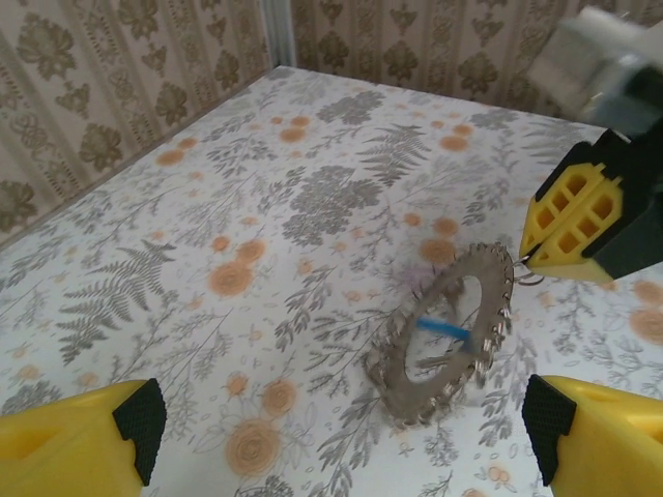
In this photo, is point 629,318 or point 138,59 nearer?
point 629,318

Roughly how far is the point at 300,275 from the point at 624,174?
296mm

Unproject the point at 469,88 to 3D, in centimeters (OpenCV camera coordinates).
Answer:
(23.6, -28.2, 70.3)

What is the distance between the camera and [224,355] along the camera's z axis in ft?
1.18

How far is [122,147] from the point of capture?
0.60m

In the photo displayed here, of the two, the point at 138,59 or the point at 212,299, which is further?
the point at 138,59

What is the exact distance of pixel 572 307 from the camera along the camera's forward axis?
37.5cm

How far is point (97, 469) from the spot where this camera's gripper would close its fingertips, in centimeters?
5.0

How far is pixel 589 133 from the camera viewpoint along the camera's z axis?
0.58 m

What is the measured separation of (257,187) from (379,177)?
160mm

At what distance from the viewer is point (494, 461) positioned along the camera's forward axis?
0.29 meters

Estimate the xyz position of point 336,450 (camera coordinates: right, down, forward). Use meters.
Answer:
(0.001, 0.150, 0.299)

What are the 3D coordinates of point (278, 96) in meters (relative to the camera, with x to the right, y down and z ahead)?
(-0.100, -0.267, 0.705)

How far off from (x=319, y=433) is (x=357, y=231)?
0.738ft

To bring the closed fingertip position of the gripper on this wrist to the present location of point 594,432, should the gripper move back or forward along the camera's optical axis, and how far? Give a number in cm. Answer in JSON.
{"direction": "back", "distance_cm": 2.4}

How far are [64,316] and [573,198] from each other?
0.44 m

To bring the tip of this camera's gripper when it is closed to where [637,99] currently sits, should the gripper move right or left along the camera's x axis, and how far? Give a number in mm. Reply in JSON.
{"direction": "right", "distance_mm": 101}

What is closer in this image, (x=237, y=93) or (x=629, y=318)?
(x=629, y=318)

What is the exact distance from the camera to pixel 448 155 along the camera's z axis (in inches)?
21.85

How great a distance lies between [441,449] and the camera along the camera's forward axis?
0.969ft

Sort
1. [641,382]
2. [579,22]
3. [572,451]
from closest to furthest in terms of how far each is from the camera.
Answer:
[572,451] < [579,22] < [641,382]

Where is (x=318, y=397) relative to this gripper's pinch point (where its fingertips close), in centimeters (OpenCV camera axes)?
(-1.5, 8.6, 23.4)

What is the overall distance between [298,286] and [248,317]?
59mm

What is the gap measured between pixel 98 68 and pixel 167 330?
391mm

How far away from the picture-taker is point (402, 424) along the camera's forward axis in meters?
0.31

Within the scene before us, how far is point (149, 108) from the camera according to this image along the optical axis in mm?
624

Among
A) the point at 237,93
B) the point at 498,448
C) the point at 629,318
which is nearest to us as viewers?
the point at 498,448
